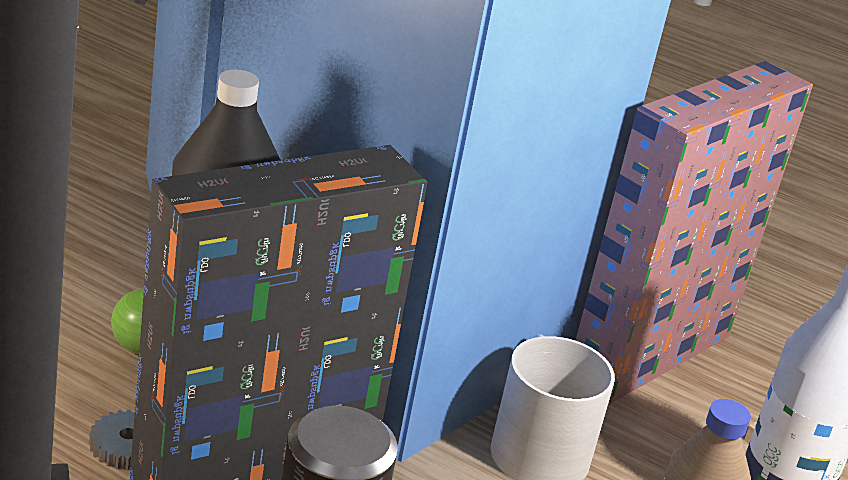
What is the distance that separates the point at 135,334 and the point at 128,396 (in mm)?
55

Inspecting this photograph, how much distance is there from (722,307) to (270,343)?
21.32 inches

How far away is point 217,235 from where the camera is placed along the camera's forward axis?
101.8cm

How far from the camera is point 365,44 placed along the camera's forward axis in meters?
1.136

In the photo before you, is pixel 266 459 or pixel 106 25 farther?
pixel 106 25

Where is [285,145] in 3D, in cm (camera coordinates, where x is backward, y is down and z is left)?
(-123.5, -7.8, 11.4)

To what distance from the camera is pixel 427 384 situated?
123.8 centimetres

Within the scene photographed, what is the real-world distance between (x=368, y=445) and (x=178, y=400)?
1.307 feet

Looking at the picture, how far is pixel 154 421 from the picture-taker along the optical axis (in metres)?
1.108

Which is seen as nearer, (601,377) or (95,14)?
(601,377)

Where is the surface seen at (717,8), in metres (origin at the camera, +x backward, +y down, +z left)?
(-2.256, -0.348, -0.442)

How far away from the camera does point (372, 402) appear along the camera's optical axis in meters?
1.193

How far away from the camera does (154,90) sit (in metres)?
1.518

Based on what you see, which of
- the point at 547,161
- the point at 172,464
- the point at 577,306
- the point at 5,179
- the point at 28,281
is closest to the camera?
the point at 5,179

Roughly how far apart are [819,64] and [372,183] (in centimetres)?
123.8

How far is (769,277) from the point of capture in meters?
1.620

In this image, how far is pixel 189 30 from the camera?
132.6 centimetres

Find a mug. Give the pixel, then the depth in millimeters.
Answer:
(546, 421), 1230 millimeters
